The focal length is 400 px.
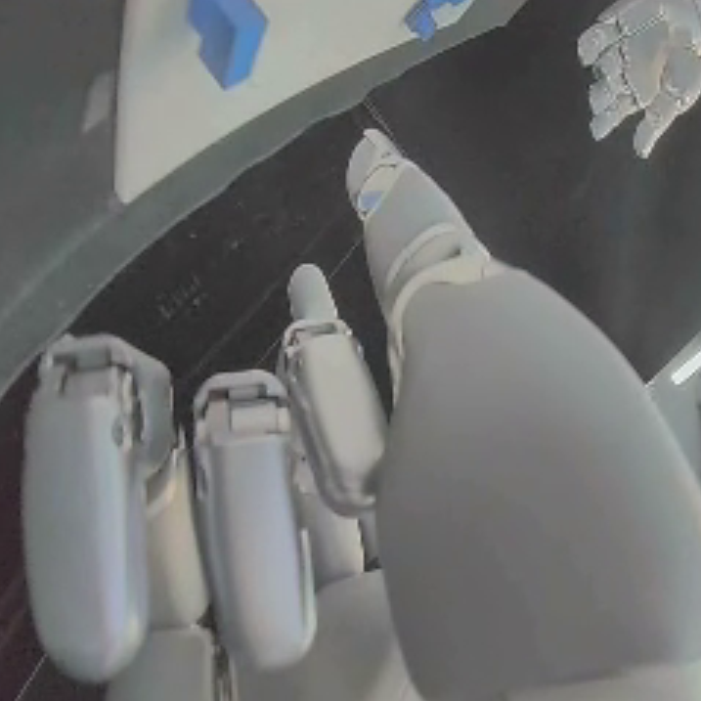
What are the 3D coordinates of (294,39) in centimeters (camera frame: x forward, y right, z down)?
(17.6, -3.3, -12.3)

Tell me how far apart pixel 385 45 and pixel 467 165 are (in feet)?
2.56

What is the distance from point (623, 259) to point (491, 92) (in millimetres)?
587

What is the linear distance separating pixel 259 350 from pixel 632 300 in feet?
3.69

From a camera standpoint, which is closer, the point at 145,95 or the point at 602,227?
the point at 145,95

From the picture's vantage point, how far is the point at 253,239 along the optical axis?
77.1 centimetres

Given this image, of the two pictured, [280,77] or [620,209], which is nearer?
[280,77]

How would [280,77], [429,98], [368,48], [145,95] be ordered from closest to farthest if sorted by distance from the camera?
1. [145,95]
2. [280,77]
3. [368,48]
4. [429,98]

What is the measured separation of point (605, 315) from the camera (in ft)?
3.62

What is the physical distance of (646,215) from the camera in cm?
92.5

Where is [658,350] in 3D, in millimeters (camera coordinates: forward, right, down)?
(1122, 1081, 10)

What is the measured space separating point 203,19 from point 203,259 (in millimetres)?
650

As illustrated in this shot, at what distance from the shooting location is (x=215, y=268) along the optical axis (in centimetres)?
72.1

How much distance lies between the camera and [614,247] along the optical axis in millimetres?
999

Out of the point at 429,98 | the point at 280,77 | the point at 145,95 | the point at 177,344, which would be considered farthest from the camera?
the point at 429,98

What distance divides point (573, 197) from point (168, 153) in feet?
3.62

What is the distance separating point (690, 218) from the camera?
886mm

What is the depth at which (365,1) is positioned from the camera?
0.19 metres

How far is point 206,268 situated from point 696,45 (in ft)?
2.47

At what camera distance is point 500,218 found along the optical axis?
1.04 m

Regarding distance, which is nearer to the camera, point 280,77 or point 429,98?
point 280,77

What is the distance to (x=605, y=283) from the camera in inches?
41.56

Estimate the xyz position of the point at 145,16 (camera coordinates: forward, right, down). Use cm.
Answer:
(8.7, -5.9, -7.0)
